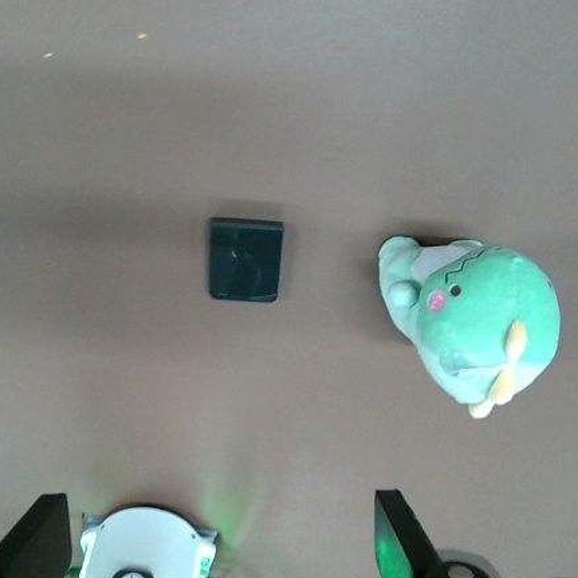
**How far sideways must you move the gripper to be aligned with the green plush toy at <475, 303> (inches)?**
From here, 6.6 in to the right.

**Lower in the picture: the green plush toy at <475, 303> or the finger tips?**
In the picture, the finger tips appear lower than the green plush toy at <475, 303>.

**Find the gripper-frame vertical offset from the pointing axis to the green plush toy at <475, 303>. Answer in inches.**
It's 1.6 in up in the gripper's frame.

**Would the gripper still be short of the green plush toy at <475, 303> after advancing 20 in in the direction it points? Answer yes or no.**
no

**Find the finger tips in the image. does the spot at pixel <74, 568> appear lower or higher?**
In the image, the spot at pixel <74, 568> appears lower than the finger tips.

